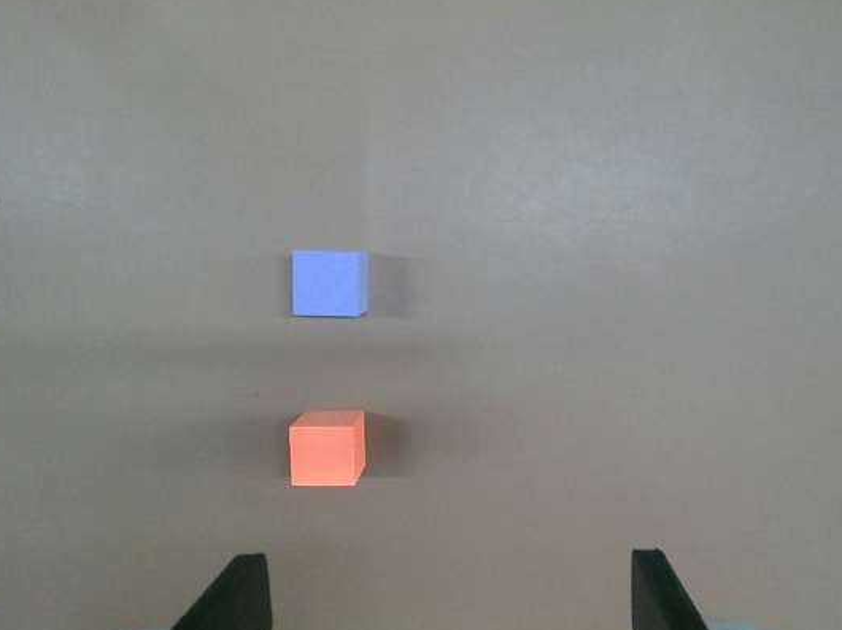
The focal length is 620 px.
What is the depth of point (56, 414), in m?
0.649
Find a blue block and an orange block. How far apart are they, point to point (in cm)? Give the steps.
Blue block: pixel (331, 280), depth ≈ 57.4 cm
Orange block: pixel (326, 438), depth ≈ 58.9 cm
Difference in the image plane ≈ 15.1 cm
Depth difference = 58.9 - 57.4 = 1.5 cm
Total distance = sqrt(difference in the image plane^2 + depth difference^2) = sqrt(15.1^2 + 1.5^2) = 15.2 cm
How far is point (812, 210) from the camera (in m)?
0.631
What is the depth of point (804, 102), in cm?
61.4
